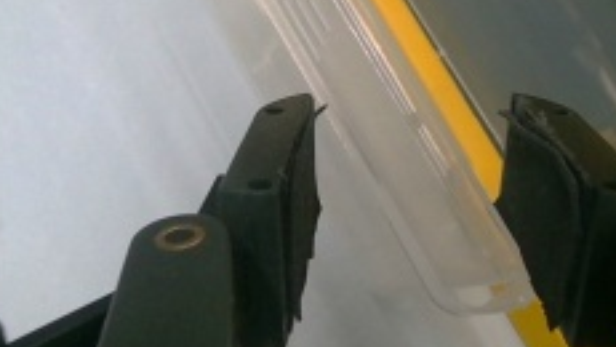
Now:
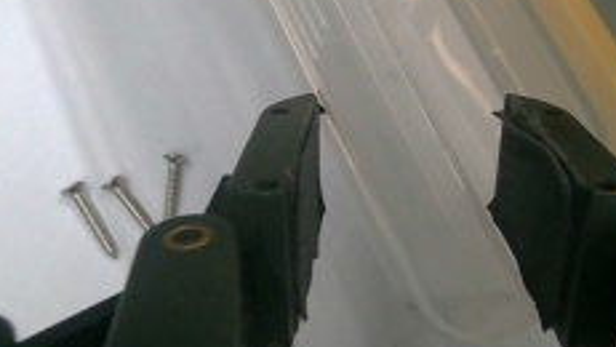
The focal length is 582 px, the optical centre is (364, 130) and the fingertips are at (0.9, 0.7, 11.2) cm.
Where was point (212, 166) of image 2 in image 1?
[15, 245]
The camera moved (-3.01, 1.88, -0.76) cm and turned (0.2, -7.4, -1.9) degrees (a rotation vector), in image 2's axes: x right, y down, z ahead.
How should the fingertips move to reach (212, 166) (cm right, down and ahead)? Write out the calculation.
In image 1: (15, 245)
Lens distortion: small
With the camera's turn undone = (15, 245) rotated by (-0.2, 7.4, 1.9) degrees = (107, 230)
Disparity in x = 107 - 212 = -105 px
Pixels from centre = 107 - 364 = -257 px
Depth = (focal length · move right - pixels from centre · move ahead) / disparity = (582 · (-3.01) - (-257) · (-0.76)) / (-105) = (-1751.82 - 195.32) / (-105) = -1947.14 / (-105) = 18.5 cm
Right of the camera = (x - centre x) · depth / focal length = (212 - 364) · 18.5 / 582 = -4.8 cm
Down from the camera = (y - centre y) · depth / focal length = (166 - 130) · 18.5 / 582 = 1.1 cm
From the fingertips = (right, down, depth) - fingertips = (-4.8, 1.1, 18.5) - (0.9, 0.7, 11.2) = (-5.7, 0.4, 7.3) cm
Between the fingers? no
